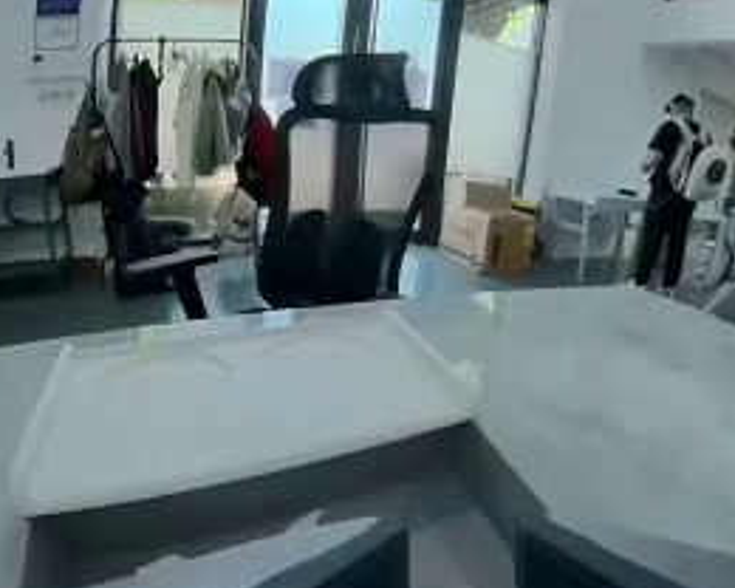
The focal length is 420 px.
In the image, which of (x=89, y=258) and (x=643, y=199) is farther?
(x=643, y=199)

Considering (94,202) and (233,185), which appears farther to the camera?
(233,185)

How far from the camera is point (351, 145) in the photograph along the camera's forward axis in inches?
42.43

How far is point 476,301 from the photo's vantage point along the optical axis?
2.020ft

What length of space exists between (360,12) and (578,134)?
7.258 ft

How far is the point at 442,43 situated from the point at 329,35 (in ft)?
3.082

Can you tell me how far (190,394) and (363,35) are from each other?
11.700 ft

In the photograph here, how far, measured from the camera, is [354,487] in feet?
0.800

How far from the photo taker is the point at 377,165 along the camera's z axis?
3.435 ft

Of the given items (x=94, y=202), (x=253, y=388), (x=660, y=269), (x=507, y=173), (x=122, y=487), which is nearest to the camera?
(x=122, y=487)

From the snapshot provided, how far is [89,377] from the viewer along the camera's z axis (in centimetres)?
25.8

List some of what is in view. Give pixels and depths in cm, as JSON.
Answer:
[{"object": "lid", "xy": [241, 405], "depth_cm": 24.5}]

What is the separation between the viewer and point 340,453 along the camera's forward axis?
0.219 m

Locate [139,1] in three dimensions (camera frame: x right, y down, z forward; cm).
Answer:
(-164.6, -198.7, 259.6)

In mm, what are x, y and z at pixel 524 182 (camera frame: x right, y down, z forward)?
(1504, -1121, 3932)

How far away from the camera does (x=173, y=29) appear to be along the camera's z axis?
2736 millimetres

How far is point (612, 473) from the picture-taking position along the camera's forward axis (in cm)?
27.3

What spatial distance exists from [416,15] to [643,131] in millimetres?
2639
